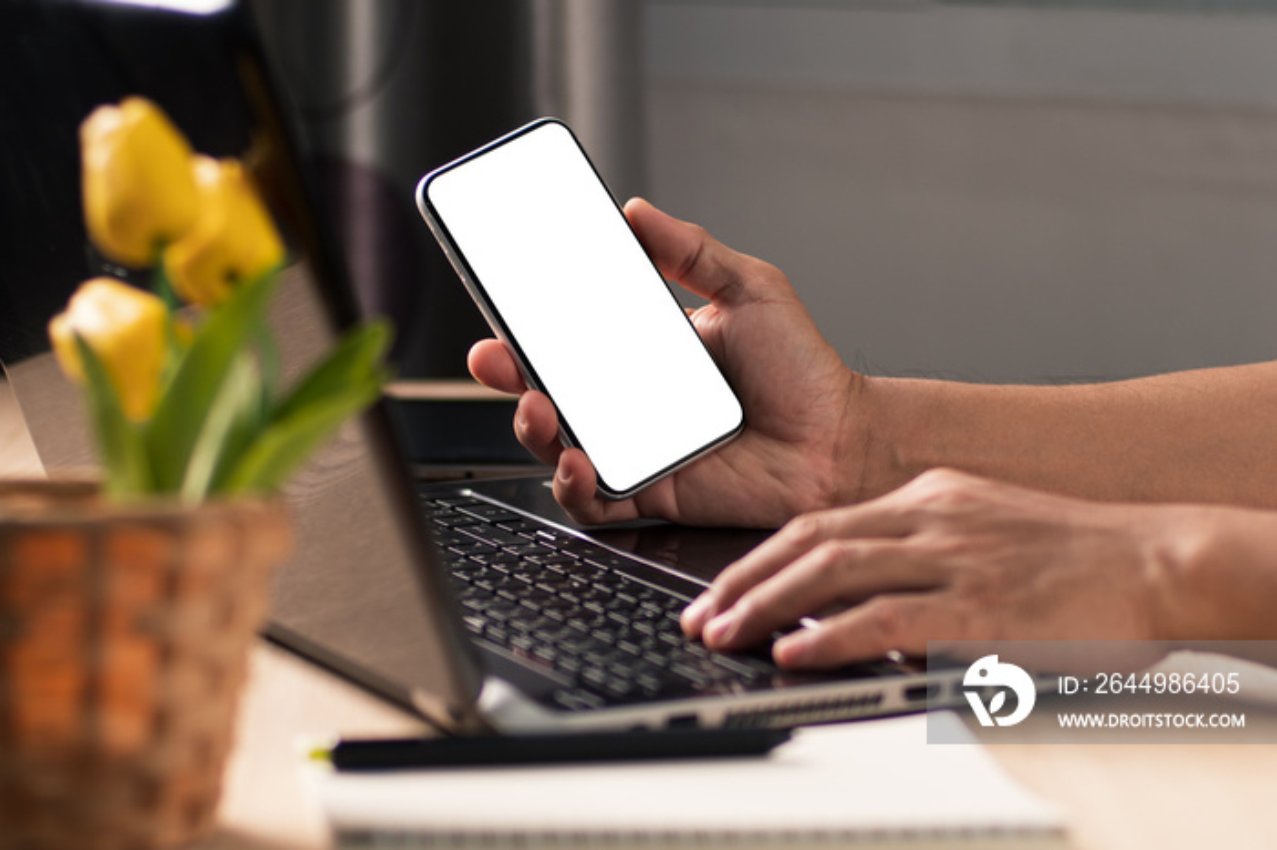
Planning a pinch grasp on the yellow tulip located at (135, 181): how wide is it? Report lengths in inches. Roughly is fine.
approximately 1 inch
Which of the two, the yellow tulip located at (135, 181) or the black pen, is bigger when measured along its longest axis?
the black pen
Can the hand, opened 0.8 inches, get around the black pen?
yep
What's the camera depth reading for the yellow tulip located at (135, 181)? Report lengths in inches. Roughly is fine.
approximately 21 inches
